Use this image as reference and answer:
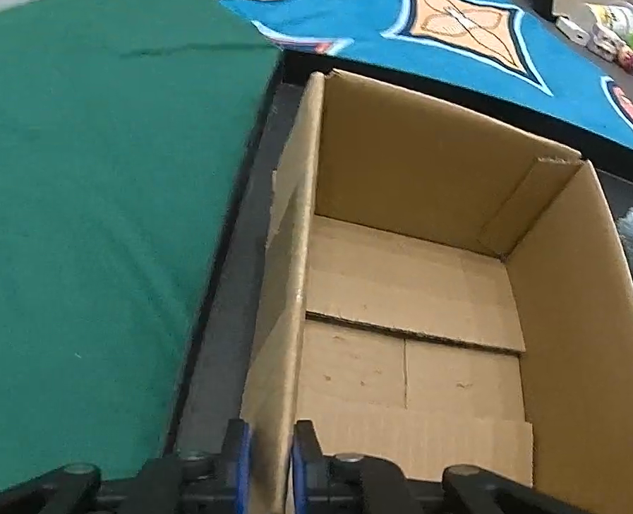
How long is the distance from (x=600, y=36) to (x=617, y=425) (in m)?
0.665

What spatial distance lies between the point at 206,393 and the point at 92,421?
0.177ft

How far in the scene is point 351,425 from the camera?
8.10 inches

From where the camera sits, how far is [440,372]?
9.44 inches

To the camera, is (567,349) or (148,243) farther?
(148,243)

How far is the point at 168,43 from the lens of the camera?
1.278ft

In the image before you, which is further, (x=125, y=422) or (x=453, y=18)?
(x=453, y=18)

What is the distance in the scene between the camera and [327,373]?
225 millimetres

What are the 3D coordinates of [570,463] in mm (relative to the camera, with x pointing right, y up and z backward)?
(110, -84, -192)

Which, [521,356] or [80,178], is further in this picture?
[80,178]

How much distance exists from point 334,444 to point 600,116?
1.426 feet

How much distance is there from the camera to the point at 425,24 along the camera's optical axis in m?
0.485

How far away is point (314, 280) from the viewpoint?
0.251m

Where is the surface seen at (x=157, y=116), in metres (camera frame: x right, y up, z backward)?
(-0.105, 0.097, -0.336)

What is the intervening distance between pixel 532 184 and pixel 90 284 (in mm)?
231

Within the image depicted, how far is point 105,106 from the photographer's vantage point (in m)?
0.334

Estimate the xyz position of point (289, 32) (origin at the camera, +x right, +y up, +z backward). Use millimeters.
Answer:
(-20, 197, -429)

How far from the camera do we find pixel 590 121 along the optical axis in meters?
0.446

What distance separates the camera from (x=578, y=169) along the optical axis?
0.782 feet

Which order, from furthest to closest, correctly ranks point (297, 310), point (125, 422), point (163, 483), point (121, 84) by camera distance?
point (121, 84) → point (125, 422) → point (297, 310) → point (163, 483)

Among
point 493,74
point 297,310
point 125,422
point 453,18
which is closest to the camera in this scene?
point 297,310

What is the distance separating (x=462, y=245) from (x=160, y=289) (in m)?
0.164

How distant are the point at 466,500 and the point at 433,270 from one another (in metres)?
0.198
